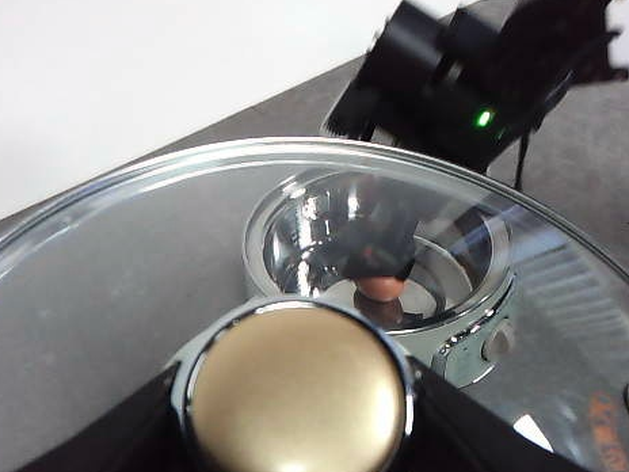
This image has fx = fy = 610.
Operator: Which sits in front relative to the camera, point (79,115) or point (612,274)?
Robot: Point (612,274)
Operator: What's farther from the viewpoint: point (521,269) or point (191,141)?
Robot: Point (191,141)
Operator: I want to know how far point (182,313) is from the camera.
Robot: 19.2 centimeters
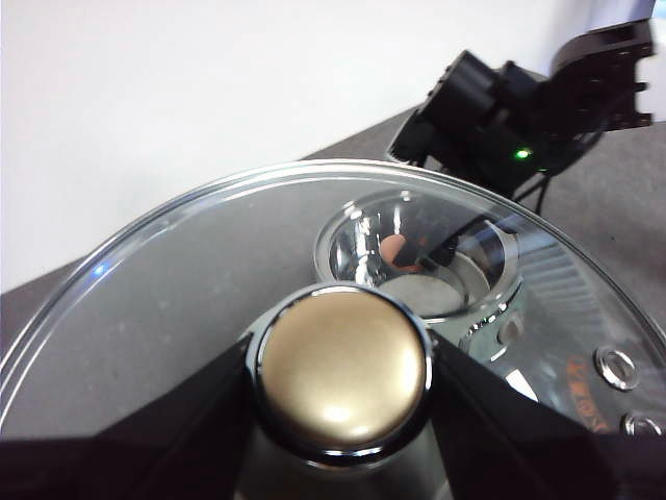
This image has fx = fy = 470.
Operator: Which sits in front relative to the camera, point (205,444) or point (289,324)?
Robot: Point (205,444)
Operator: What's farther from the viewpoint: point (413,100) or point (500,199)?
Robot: Point (413,100)
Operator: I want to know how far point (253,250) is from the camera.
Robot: 19.9 centimeters
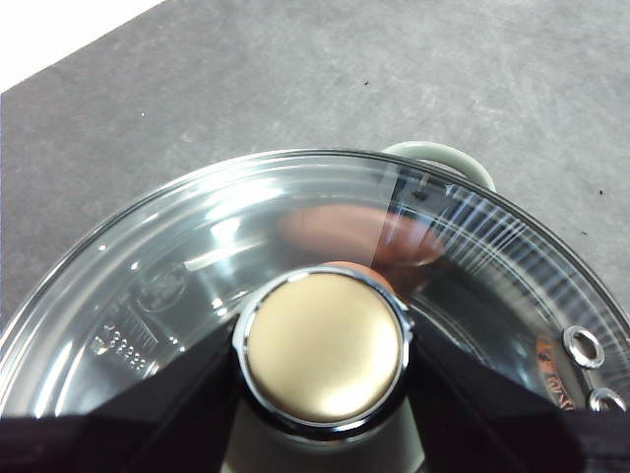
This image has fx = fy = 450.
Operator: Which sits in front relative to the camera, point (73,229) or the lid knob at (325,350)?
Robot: The lid knob at (325,350)
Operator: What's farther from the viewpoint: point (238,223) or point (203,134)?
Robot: Point (203,134)
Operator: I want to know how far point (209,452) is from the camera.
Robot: 10.6 centimeters
